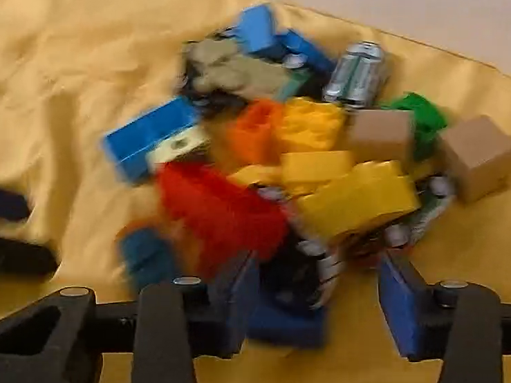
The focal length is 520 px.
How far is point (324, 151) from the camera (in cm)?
26.0
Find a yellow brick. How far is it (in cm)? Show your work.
Position in the image: (312, 126)
Edges: (279, 124), (343, 124)
Span in the image = 343 - 279 = 64 px
Actual span ~ 3.3 cm
Distance = focal length * actual span / span in the image = 520 * 3.3 / 64 = 26.8 cm
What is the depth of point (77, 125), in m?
0.294
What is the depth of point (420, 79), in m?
0.319
